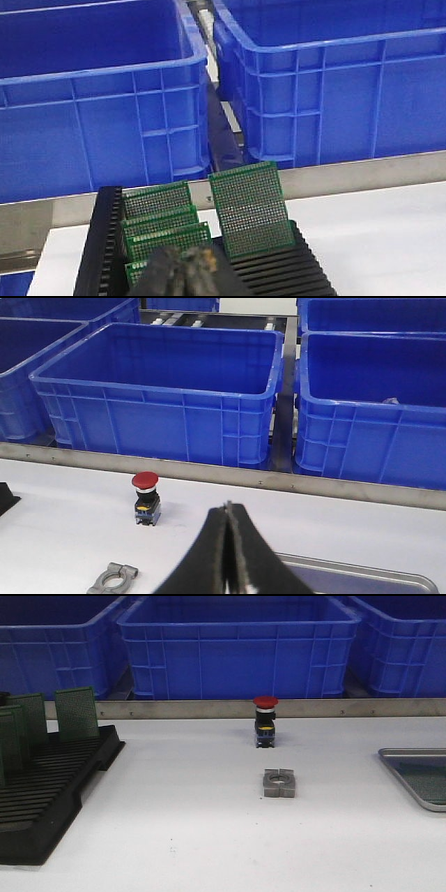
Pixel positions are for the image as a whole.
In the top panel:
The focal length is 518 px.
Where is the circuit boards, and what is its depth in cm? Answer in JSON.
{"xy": [251, 209], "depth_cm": 44.5}
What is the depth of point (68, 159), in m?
0.580
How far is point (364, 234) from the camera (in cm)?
51.4
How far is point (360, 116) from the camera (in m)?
0.586
